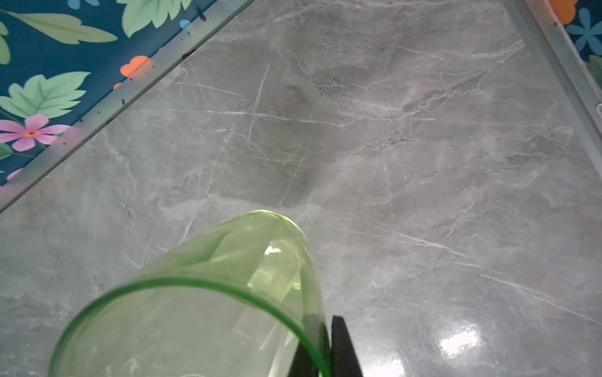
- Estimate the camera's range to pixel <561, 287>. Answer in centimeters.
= 16.6
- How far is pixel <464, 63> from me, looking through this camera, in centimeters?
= 17.7
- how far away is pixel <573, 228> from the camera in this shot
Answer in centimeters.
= 16.2
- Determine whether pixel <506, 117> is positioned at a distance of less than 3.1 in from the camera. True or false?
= false
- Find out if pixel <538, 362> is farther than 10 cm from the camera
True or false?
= true
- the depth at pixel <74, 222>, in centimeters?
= 28.5
